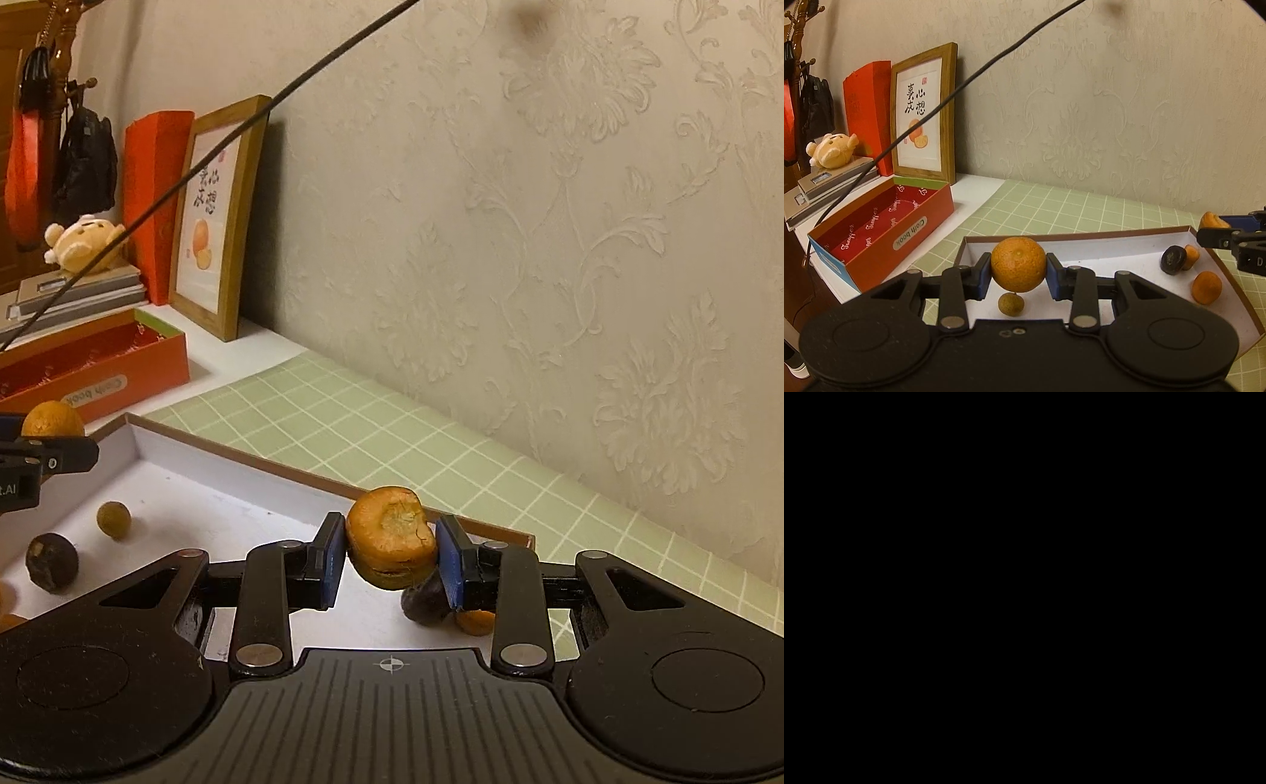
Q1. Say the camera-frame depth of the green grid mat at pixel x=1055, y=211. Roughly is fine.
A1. 16 in

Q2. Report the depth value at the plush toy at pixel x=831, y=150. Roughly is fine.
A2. 19 in

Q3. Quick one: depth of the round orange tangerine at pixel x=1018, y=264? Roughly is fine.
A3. 5 in

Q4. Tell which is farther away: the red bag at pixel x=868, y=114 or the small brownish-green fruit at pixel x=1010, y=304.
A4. The red bag

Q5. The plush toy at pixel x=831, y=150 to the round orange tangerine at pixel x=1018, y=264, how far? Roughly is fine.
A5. 27 in

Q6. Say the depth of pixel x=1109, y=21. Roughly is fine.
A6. 12 in

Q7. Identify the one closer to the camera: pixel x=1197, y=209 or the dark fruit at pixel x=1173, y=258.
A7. The dark fruit at pixel x=1173, y=258

